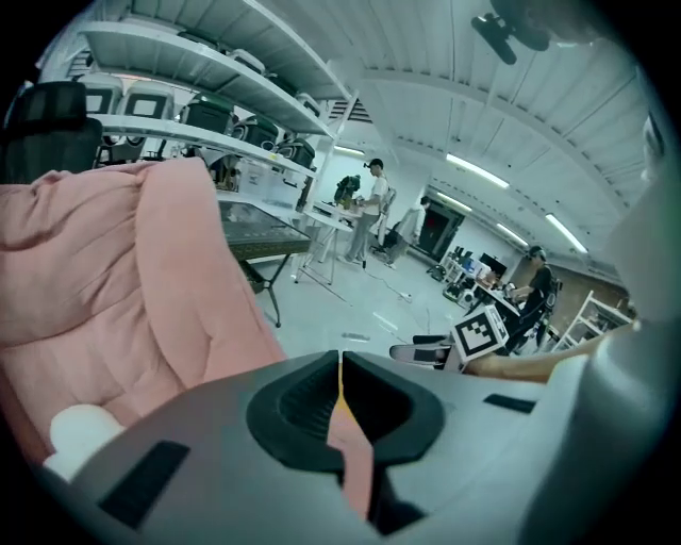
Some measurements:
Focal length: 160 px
[request] What's the distance between the surface at (189, 286) and the surface at (324, 271)?
(A) 11.55m
(B) 3.44m
(C) 1.87m
(D) 6.30m
[reply] C
[request] I'd like to know the distance between the surface at (358, 170) and the surface at (450, 341).
(A) 3.04m
(B) 5.57m
[reply] B
[request] From the viewpoint of this shot, is the surface at (324, 271) under 4m away?
(A) Yes
(B) No
[reply] A
[request] What's the range from the camera to the surface at (292, 282)?
(A) 0.81m
(B) 1.57m
[reply] B
[request] Say whether the surface at (469, 167) sits closer to the lens than the surface at (358, 170) does.
(A) No
(B) Yes
[reply] B
[request] Which has the lower depth value, the surface at (329, 276) or the surface at (189, 286)?
(A) the surface at (329, 276)
(B) the surface at (189, 286)
[reply] B
[request] Is the surface at (450, 341) less than 0.18m out from the lens?
(A) Yes
(B) No
[reply] B
[request] The surface at (292, 282) is how far from the surface at (469, 167)?
(A) 5.07m
(B) 3.53m
(C) 2.45m
(D) 7.30m
[reply] B
